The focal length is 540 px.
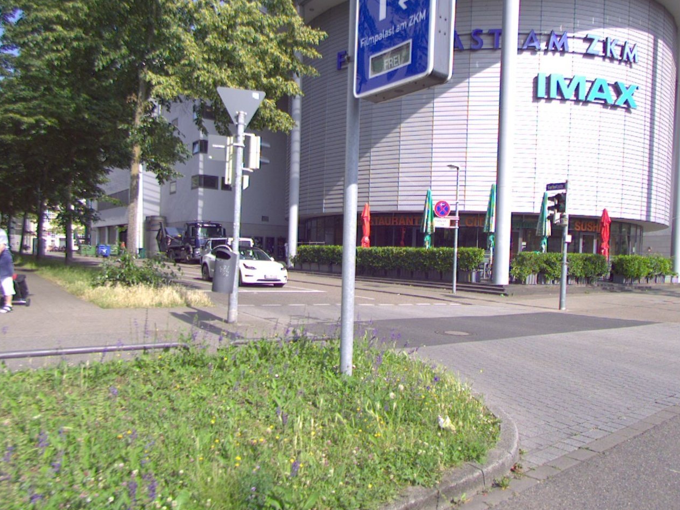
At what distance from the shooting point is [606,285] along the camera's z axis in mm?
24167

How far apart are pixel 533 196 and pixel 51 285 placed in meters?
23.7

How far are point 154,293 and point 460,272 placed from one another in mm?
14114

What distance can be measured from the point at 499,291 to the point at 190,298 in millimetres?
12036

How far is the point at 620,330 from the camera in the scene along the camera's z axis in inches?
440

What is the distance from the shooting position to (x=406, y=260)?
2438 centimetres

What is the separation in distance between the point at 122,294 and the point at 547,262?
56.5 ft

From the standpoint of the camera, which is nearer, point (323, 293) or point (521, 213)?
point (323, 293)

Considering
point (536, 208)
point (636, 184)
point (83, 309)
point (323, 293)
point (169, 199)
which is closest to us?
point (83, 309)

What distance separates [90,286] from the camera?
11.9 m

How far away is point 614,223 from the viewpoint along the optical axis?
3322 cm

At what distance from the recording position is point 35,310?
9.57m

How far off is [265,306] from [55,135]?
11.4 m

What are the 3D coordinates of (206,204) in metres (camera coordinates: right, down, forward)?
(-11.67, -4.21, 46.99)

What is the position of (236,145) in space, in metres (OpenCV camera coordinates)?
(-1.76, -1.78, 9.16)

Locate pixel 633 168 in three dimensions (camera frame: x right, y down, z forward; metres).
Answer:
(16.73, -4.75, 30.73)

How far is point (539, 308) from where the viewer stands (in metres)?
15.4

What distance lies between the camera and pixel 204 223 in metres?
40.3

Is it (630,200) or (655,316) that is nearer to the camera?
(655,316)

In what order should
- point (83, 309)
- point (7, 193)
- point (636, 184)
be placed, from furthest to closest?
point (7, 193) → point (636, 184) → point (83, 309)

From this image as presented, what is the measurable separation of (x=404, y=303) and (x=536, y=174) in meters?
17.5

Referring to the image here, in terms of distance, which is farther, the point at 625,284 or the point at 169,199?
the point at 169,199

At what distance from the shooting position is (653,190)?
3193cm
